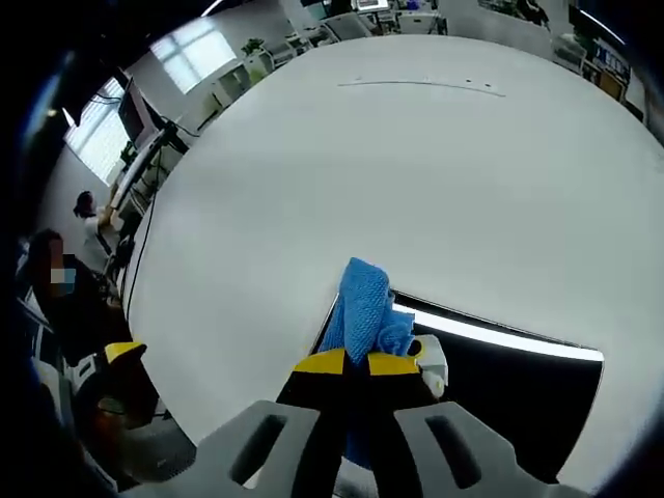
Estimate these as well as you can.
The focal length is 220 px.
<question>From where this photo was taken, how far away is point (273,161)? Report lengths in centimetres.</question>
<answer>That's 25.5 centimetres.</answer>
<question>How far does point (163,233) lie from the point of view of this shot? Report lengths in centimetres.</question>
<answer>Estimated at 30.8 centimetres.</answer>
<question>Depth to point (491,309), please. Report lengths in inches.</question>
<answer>Its depth is about 4.7 inches.</answer>
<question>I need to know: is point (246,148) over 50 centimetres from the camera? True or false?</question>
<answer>False.</answer>
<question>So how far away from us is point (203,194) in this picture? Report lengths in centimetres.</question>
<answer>Point (203,194) sits about 28.8 centimetres away.</answer>
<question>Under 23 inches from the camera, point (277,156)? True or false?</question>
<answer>True.</answer>
